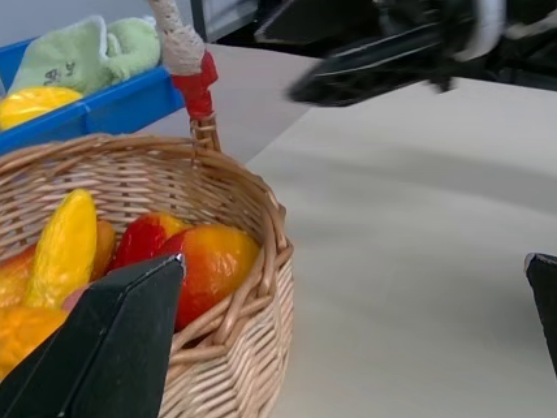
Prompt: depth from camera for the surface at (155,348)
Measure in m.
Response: 0.085 meters

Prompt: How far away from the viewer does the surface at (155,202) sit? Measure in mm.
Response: 348 millimeters

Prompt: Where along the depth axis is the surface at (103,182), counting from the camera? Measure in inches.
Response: 13.3 inches

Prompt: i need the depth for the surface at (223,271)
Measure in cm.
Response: 27.2 centimeters

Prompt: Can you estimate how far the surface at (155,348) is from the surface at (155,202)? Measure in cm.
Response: 27.1 centimeters

